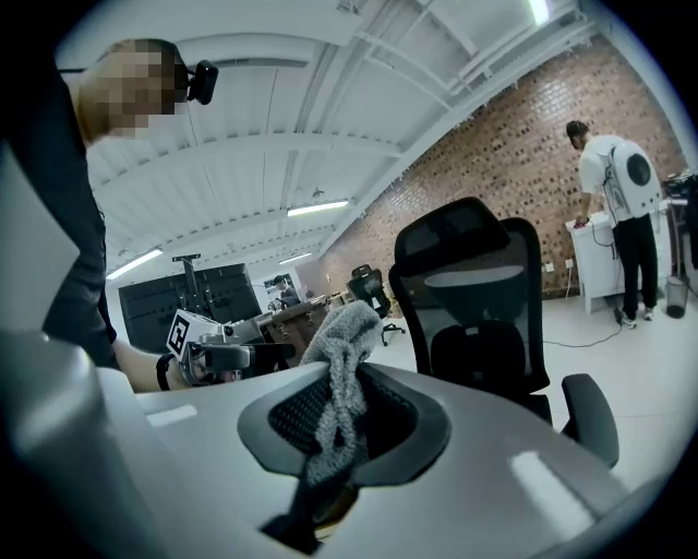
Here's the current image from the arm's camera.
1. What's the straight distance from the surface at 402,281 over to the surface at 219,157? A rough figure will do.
8 ft.
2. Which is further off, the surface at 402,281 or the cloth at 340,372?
The surface at 402,281.
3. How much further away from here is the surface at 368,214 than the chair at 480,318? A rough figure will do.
10 ft.
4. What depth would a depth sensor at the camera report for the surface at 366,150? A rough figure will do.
7 ft.
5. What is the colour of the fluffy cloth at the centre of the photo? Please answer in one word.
Grey
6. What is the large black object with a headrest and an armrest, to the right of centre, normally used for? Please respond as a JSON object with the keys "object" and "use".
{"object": "office chair", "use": "sitting"}
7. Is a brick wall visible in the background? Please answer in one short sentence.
Yes, a brick wall is visible in the background.
